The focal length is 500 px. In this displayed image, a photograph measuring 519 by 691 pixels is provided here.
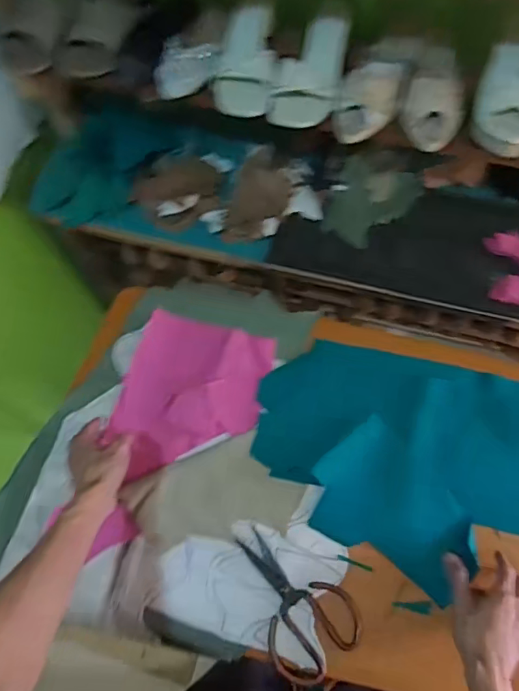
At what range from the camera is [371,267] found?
4.522 ft

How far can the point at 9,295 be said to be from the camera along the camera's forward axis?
114.2 centimetres

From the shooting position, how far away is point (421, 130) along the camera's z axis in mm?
723

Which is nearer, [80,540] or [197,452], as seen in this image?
[80,540]

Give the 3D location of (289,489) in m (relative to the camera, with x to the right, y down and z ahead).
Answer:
(0.044, 0.204, 0.698)

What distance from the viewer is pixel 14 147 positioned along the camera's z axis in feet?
3.436

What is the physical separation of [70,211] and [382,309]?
2.256 ft

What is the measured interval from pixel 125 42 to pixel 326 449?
0.729m

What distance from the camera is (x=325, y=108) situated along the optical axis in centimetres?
75.4

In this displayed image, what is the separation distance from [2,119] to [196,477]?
2.589ft

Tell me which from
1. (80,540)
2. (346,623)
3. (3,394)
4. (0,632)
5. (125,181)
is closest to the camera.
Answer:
(0,632)

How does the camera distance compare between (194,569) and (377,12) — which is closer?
(194,569)

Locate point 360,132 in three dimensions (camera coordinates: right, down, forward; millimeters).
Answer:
(150, -313, 733)

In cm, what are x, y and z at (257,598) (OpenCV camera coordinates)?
(-0.2, 33.1, 64.4)

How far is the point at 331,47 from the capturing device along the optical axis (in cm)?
76.3

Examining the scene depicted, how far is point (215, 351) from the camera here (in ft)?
2.558

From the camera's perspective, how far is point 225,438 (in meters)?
0.725

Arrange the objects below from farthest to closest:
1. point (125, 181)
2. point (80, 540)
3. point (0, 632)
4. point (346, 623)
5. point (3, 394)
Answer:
point (3, 394)
point (125, 181)
point (346, 623)
point (80, 540)
point (0, 632)

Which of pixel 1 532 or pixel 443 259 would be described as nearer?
pixel 1 532

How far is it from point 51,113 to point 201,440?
0.803 metres

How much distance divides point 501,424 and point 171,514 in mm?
488

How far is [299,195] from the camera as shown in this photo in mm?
982

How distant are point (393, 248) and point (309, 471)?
2.702 feet
